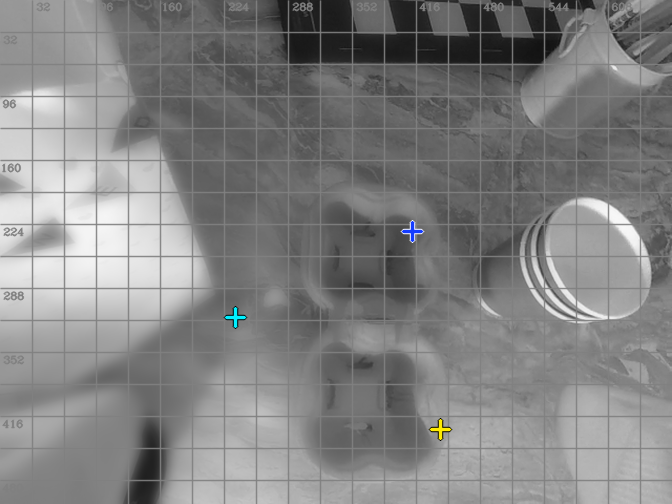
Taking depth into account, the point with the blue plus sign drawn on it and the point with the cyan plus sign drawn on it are 15.8 cm apart.
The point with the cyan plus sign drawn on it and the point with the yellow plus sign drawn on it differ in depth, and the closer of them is the point with the yellow plus sign drawn on it.
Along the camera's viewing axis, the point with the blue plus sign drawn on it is 33.7 cm out.
